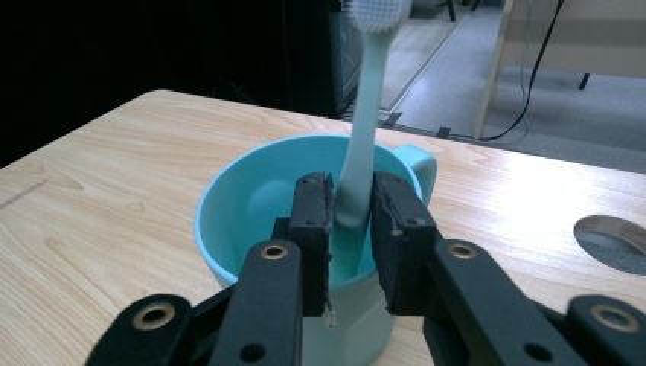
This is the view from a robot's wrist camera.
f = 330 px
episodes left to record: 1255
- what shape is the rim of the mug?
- The mug's rim is round.
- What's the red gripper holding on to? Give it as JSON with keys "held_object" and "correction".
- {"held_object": "toothbrush", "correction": "the gripper is black, not red"}
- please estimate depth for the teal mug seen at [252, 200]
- 6.4 inches.
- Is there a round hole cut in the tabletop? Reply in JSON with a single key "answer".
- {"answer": "yes"}
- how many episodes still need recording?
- 1255 episodes
